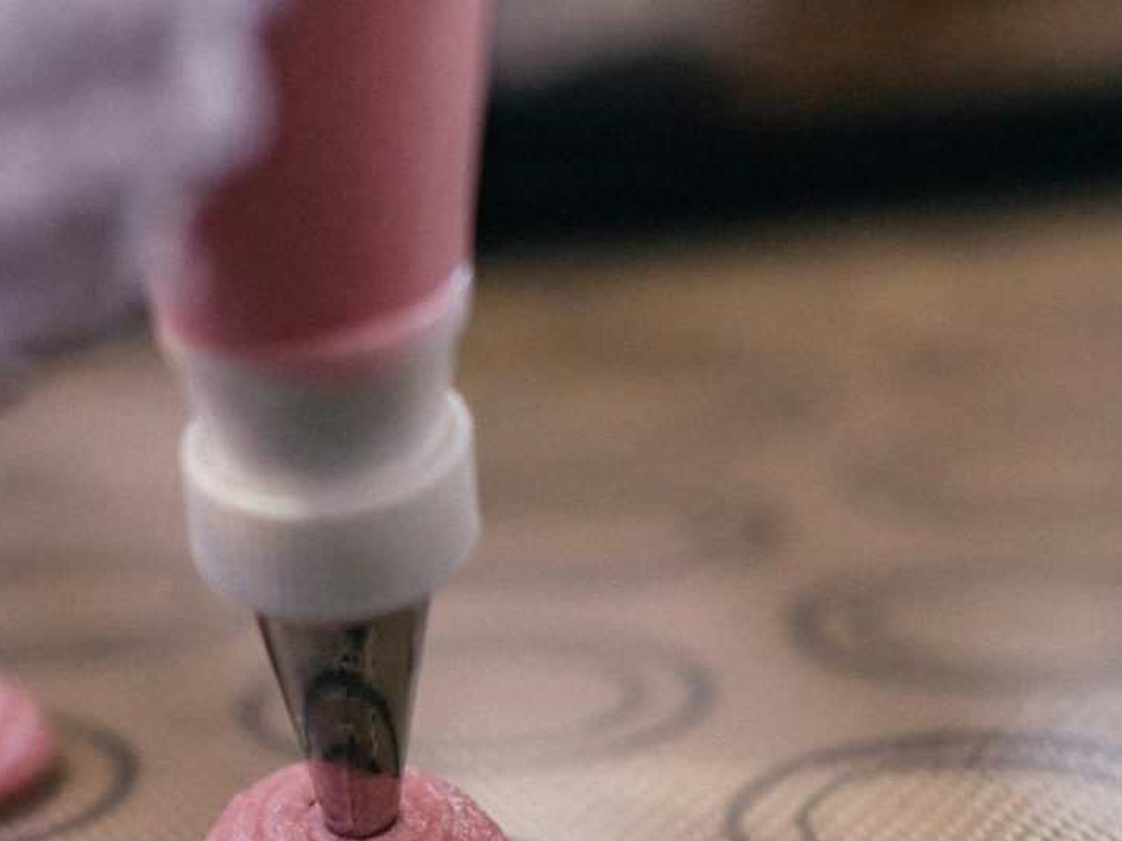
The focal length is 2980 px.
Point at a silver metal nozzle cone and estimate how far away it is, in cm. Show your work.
Position in the image: (350, 711)
Opposite edges: (344, 626), (363, 837)
Size in the image = sqrt((363 - 344)**2 + (837 - 626)**2) = 212 px
Physical size ~ 1.9 cm
Distance = focal length * physical size / size in the image = 2980 * 1.9 / 212 = 26.7 cm
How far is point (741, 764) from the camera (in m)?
0.338
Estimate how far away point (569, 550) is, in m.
0.423
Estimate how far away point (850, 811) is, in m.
0.322
